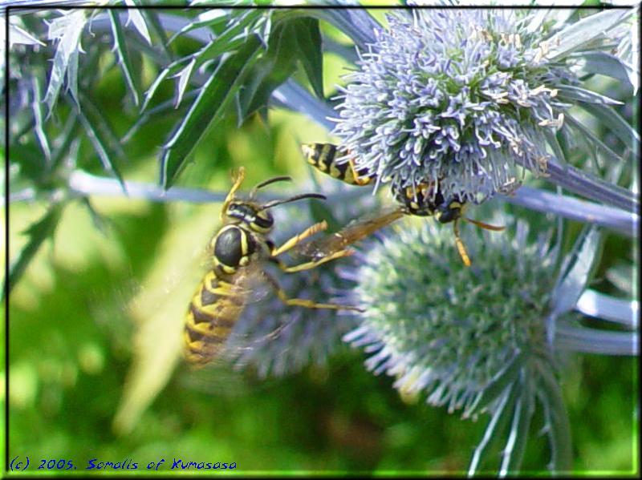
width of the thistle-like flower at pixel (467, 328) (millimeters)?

19 millimetres

